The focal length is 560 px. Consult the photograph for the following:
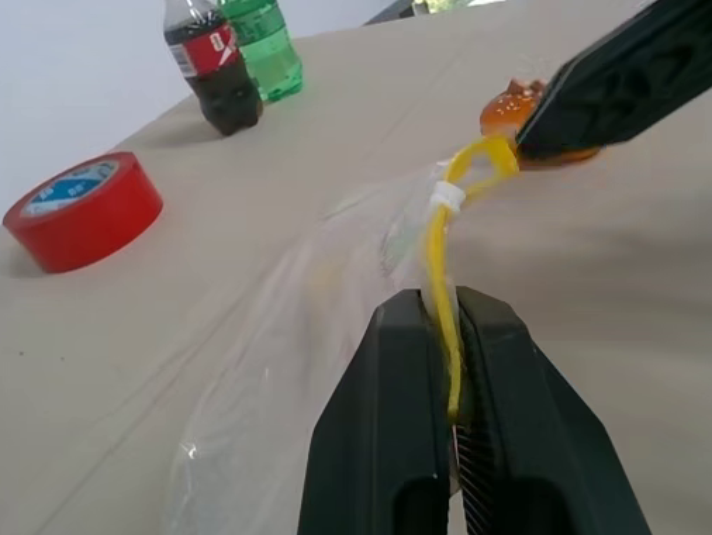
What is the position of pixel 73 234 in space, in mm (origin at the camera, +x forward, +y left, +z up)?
(423, 211, 25)

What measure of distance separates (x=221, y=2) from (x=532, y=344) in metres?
0.549

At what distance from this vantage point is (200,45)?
49.9 cm

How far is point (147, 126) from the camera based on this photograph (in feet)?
2.313

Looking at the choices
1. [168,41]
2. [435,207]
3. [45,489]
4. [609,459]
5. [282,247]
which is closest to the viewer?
[609,459]

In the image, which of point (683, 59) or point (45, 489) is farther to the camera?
point (45, 489)

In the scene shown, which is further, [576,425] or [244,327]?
[244,327]

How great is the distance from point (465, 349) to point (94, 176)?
1.500ft

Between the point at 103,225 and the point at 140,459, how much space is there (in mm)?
238

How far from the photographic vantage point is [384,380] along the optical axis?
68mm

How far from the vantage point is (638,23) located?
135mm

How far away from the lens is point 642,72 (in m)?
0.138

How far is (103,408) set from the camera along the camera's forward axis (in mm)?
286

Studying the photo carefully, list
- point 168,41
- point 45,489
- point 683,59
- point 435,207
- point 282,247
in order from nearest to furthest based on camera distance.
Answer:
1. point 435,207
2. point 683,59
3. point 45,489
4. point 282,247
5. point 168,41

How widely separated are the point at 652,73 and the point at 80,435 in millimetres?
284

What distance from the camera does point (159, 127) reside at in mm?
677

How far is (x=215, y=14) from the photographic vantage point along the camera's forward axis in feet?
1.655

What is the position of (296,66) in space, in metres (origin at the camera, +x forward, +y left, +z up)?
(0.590, 0.063, 0.214)

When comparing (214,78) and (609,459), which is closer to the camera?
(609,459)

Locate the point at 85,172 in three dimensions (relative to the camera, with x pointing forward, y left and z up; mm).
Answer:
(478, 230, 81)

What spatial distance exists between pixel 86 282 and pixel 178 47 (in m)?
0.231

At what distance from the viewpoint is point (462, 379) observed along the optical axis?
0.075 meters

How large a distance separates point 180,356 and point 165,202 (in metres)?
0.229
